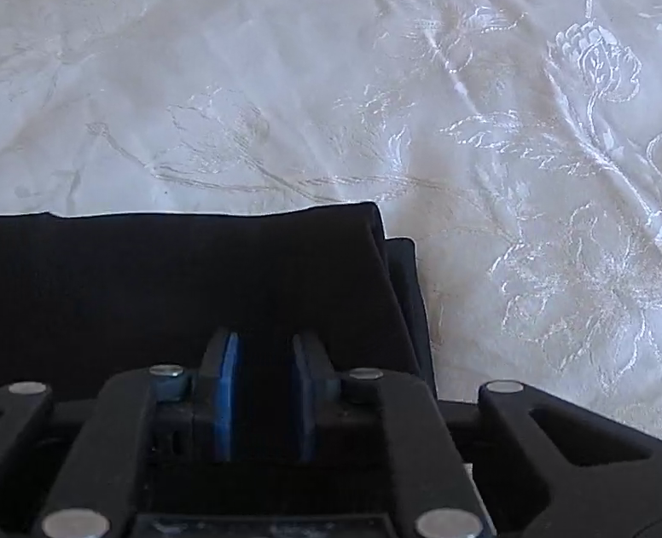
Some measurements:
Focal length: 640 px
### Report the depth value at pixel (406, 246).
0.222 m

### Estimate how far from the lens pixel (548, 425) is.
0.086 m

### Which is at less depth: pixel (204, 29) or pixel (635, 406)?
Pixel (635, 406)

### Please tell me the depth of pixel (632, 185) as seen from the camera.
0.245 m

